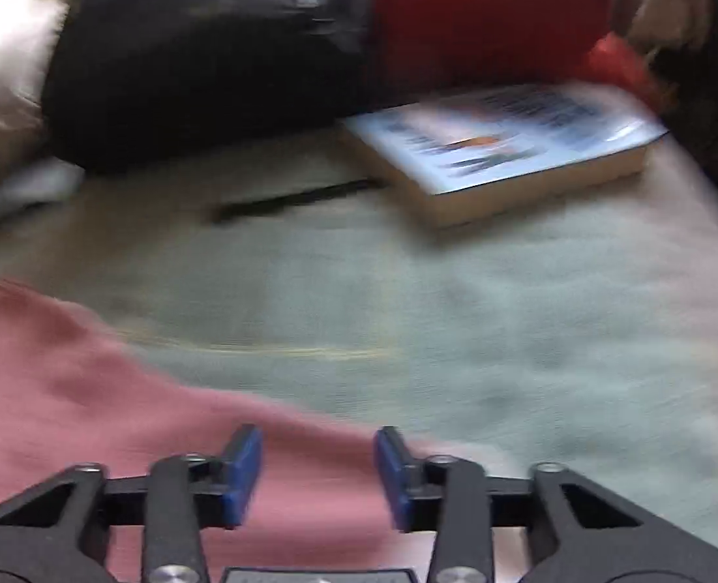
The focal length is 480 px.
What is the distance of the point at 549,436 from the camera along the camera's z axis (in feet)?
0.660

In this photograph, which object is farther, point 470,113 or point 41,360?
point 470,113

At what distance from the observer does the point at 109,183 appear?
1.472 ft

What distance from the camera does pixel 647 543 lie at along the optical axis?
62mm

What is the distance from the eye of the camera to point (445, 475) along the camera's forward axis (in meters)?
0.094

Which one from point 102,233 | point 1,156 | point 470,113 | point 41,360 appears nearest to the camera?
point 41,360

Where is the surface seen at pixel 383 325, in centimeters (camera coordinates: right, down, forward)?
(1.3, 1.8, 26.3)

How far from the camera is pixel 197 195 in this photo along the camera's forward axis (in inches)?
15.48

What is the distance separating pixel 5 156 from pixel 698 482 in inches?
29.79

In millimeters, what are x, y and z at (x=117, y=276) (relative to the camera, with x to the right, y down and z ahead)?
(-170, -12, 314)

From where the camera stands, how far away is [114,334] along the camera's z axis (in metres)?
0.267

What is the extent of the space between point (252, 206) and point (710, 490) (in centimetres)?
35.6

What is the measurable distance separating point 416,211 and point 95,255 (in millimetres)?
248

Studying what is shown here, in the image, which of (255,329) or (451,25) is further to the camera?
(451,25)

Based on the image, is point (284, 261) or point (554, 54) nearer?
point (284, 261)

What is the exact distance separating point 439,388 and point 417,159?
0.198 m

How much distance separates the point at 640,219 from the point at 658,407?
18.3cm

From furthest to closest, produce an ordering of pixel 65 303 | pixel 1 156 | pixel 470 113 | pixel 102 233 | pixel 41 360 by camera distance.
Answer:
pixel 1 156 > pixel 470 113 > pixel 102 233 > pixel 65 303 > pixel 41 360

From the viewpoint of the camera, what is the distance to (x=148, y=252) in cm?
33.3

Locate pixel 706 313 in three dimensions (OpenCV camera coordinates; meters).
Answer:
(0.223, 0.010, 0.251)

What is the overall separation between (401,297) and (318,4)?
0.866ft

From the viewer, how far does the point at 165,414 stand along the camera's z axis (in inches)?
8.56

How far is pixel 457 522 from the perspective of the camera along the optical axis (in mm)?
72
